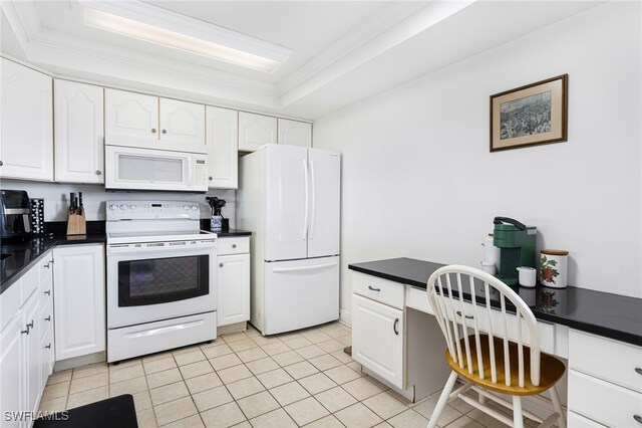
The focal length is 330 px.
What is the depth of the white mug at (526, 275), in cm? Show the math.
Endpoints: (526, 266), (526, 287)
True size ≈ 11.1 cm
Apparent size = 287 − 266 = 21 px
Distance = focal length × true size / apparent size = 330 × 11.1 / 21 = 174.4 cm
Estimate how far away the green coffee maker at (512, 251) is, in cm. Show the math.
Endpoints: (512, 218), (512, 286)
True size ≈ 37.5 cm
Apparent size = 286 − 218 = 68 px
Distance = focal length × true size / apparent size = 330 × 37.5 / 68 = 182.0 cm
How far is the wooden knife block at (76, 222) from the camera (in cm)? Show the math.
Endpoints: (76, 211), (76, 235)
True size ≈ 20.3 cm
Apparent size = 235 − 211 = 24 px
Distance = focal length × true size / apparent size = 330 × 20.3 / 24 = 279.1 cm
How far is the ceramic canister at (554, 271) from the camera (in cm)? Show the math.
Endpoints: (553, 249), (553, 288)
True size ≈ 20.2 cm
Apparent size = 288 − 249 = 39 px
Distance = focal length × true size / apparent size = 330 × 20.2 / 39 = 170.9 cm
